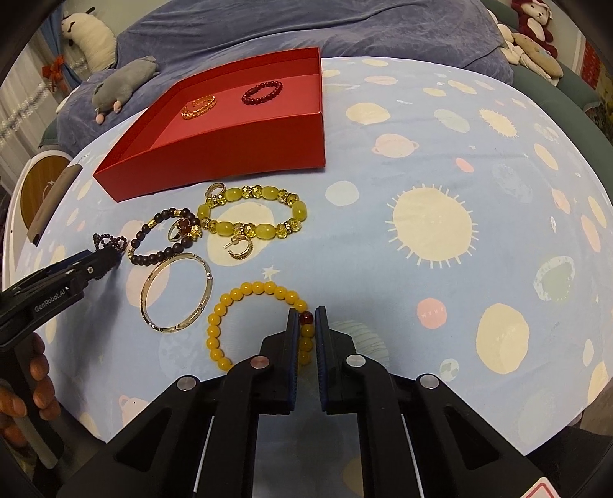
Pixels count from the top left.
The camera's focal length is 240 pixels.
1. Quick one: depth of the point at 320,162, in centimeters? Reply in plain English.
That's 17.0 cm.
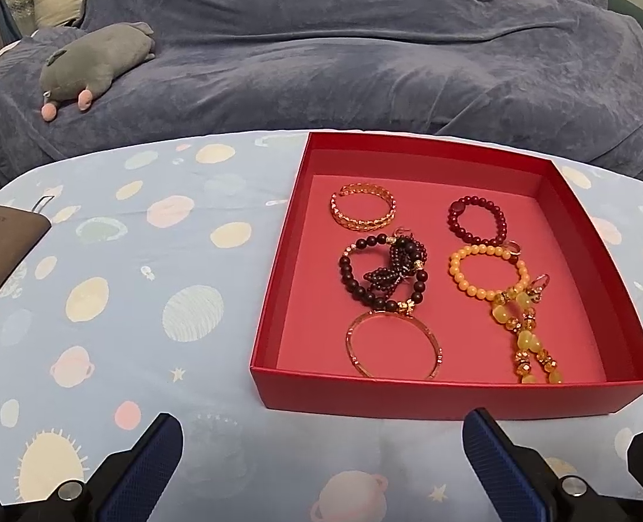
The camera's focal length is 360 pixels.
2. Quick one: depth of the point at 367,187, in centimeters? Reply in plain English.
That's 33.2 cm.
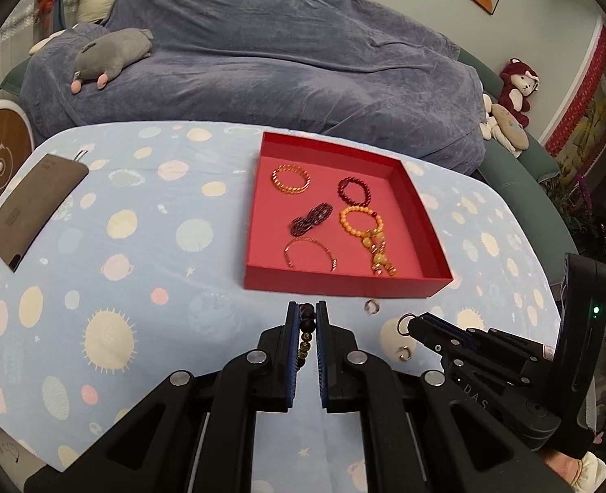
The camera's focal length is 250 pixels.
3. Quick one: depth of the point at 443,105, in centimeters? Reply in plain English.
That's 99.8 cm.
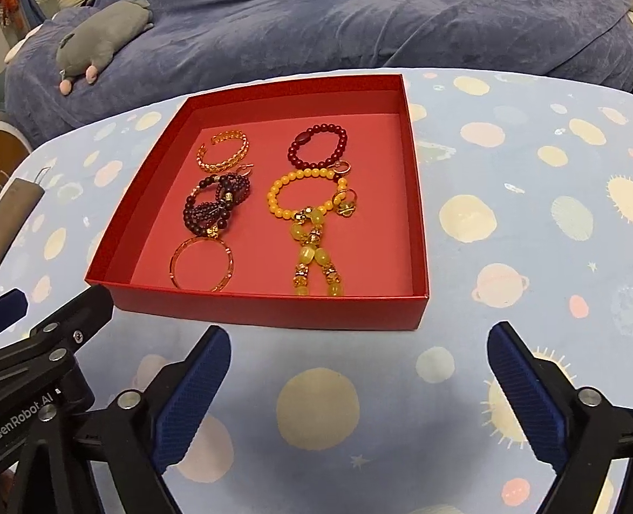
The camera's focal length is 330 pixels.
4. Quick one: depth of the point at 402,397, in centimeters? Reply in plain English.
That's 18.9 cm.
